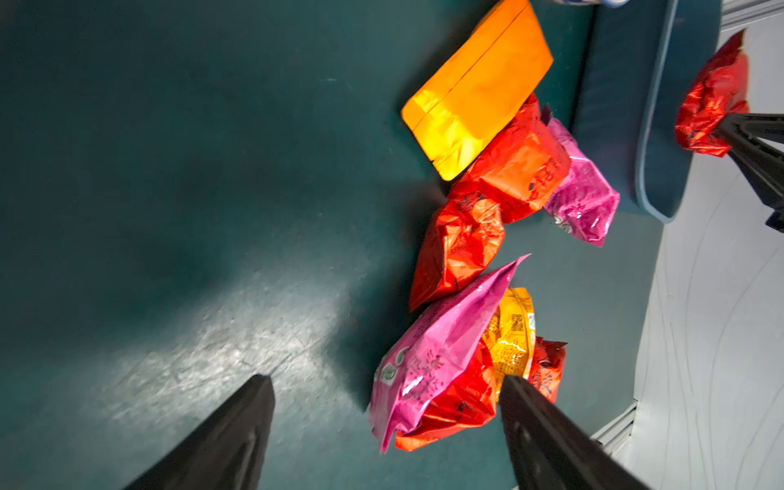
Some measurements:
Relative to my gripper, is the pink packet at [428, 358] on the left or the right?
right

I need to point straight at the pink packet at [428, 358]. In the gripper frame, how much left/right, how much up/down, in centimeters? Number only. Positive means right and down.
(2.1, 3.3)

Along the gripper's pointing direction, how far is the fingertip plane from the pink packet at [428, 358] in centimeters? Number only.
4.4

